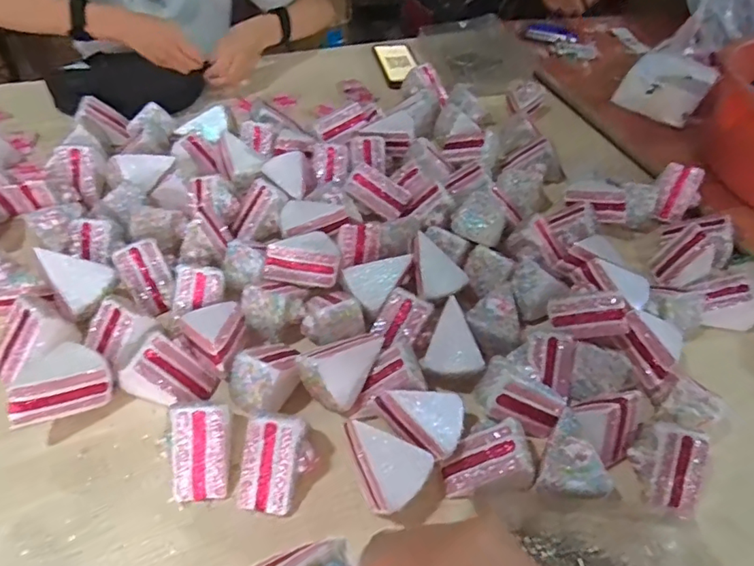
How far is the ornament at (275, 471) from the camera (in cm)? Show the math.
Edge pixels: (276, 414), (277, 516)
True span ≈ 9.6 cm
Span in pixels = sqrt((277 - 276)^2 + (516 - 414)^2) = 102 px
Focal length ≈ 530 px
Depth = focal length * true span / span in pixels = 530 * 9.6 / 102 = 49.9 cm
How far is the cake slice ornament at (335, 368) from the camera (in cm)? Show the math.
Edge pixels: (296, 359), (377, 358)
True span ≈ 8.7 cm
Span in pixels = sqrt((377 - 296)^2 + (359 - 358)^2) = 81 px
Depth = focal length * true span / span in pixels = 530 * 8.7 / 81 = 56.9 cm
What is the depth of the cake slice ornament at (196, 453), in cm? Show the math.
Edge pixels: (199, 403), (203, 500)
True span ≈ 9.3 cm
Span in pixels = sqrt((203 - 199)^2 + (500 - 403)^2) = 97 px
Depth = focal length * true span / span in pixels = 530 * 9.3 / 97 = 50.8 cm
